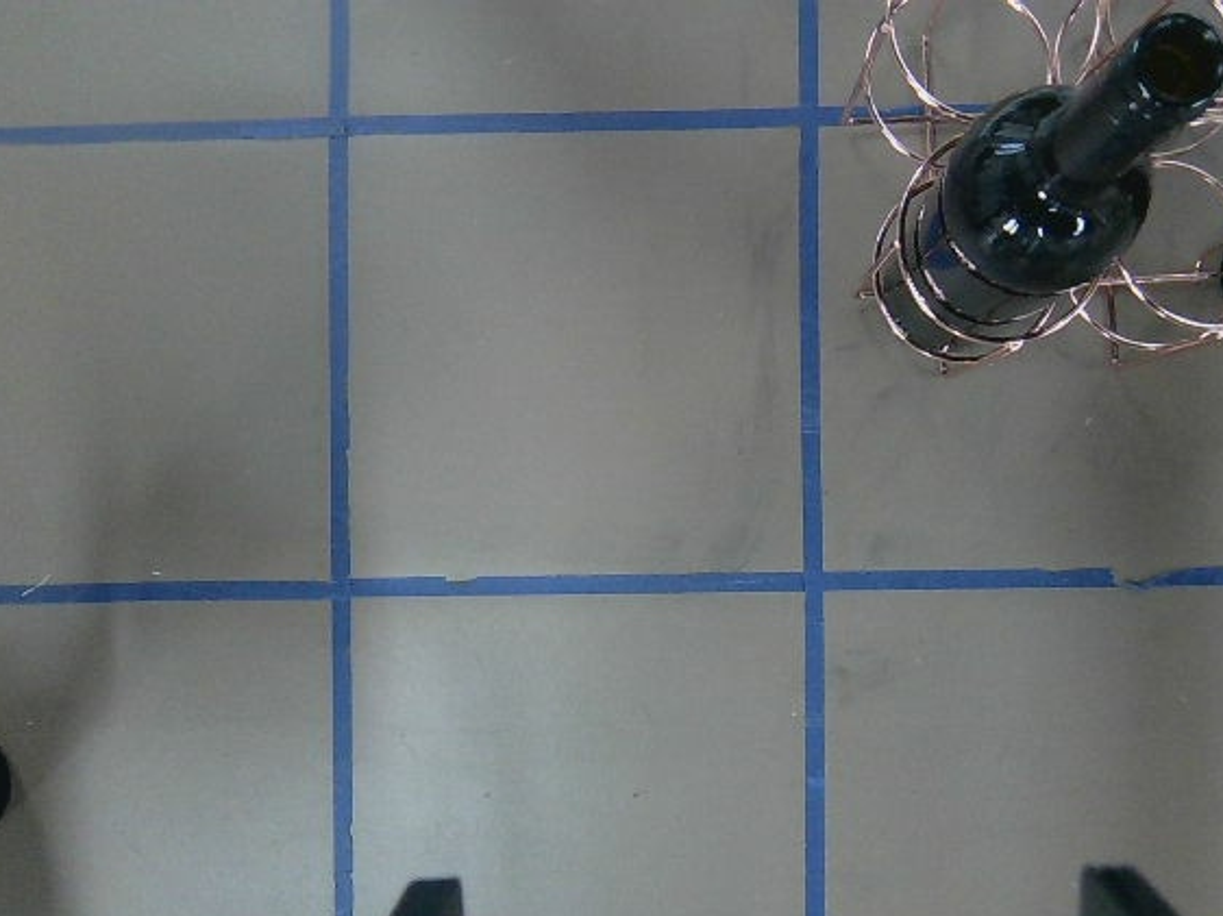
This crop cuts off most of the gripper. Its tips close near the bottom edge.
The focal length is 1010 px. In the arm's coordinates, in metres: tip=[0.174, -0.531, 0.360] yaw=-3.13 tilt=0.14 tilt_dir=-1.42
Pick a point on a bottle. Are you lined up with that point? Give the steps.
Bottle: pixel (1041, 201)
Spot straight below the gripper: (731, 666)
Error right in the picture ≈ 0.105 m
Error up in the picture ≈ 0.173 m
Picture right, in the arm's axes = (cos(yaw), sin(yaw)) = (cos(-3.13), sin(-3.13)) = (-1.000, -0.012)
Picture up, in the arm's axes = (-sin(yaw), cos(yaw)) = (0.012, -1.000)
Move = error right × picture right + error up × picture up = 0.105 × (-1.000, -0.012) + 0.173 × (0.012, -1.000) = (-0.103, -0.174) m
New position = tip + move = (0.174, -0.531) + (-0.103, -0.174) = (0.071, -0.705) m
Length of the move = √((-0.103)² + (-0.174)²) = 0.202 m
Lined up (within 0.02 m)? 0.202 ≥ 0.02, so no
